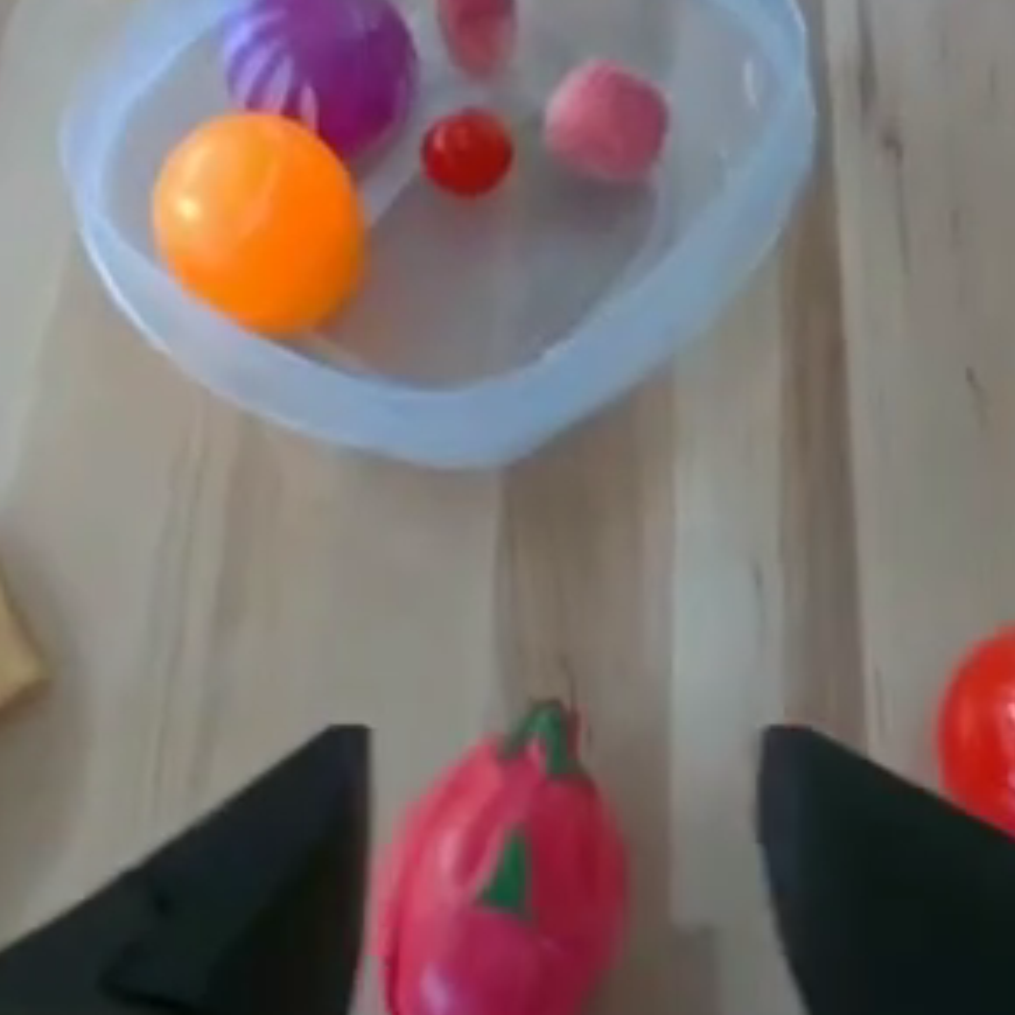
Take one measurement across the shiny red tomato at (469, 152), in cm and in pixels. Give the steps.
Physical size ≈ 2.4 cm
Edge pixels: (421, 152), (512, 152)
Size in pixels = 512 - 421 = 91 px
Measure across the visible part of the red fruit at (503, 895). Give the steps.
Physical size ≈ 4.6 cm
Edge pixels: (399, 833), (609, 959)
Size in pixels = √((609 - 399)² + (959 - 833)²) = 245 px
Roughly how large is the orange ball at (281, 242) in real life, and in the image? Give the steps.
Physical size ≈ 5.5 cm
Edge pixels: (182, 143), (342, 304)
Size in pixels = √((342 - 182)² + (304 - 143)²) = 227 px
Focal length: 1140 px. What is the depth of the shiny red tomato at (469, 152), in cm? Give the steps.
Depth = focal length × physical size / size in pixels = 1140 × 2.4 / 91 = 30.1 cm
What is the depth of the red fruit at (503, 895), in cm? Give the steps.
Depth = focal length × physical size / size in pixels = 1140 × 4.6 / 245 = 21.4 cm
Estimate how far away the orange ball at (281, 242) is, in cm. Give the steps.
Depth = focal length × physical size / size in pixels = 1140 × 5.5 / 227 = 27.6 cm
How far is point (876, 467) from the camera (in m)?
0.273
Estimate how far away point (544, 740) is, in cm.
21.9
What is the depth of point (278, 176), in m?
0.275
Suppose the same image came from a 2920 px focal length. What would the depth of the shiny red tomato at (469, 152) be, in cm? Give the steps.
Depth = focal length × physical size / size in pixels = 2920 × 2.4 / 91 = 77.0 cm
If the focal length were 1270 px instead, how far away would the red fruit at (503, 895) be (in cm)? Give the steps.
Depth = focal length × physical size / size in pixels = 1270 × 4.6 / 245 = 23.8 cm
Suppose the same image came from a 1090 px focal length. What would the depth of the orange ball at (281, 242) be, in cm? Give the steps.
Depth = focal length × physical size / size in pixels = 1090 × 5.5 / 227 = 26.4 cm
